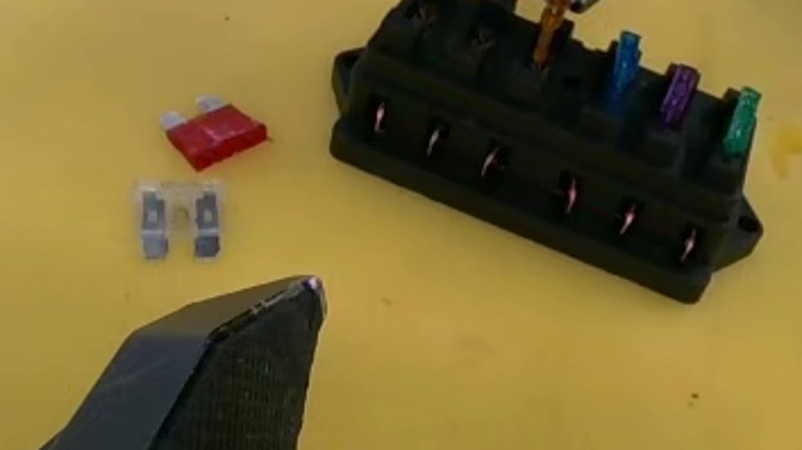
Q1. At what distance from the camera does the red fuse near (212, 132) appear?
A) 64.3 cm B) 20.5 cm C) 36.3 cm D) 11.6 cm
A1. B

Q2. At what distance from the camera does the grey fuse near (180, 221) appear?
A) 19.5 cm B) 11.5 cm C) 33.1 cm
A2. A

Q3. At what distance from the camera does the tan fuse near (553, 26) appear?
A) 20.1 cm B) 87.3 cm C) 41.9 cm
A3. A

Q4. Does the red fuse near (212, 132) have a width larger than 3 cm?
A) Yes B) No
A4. B

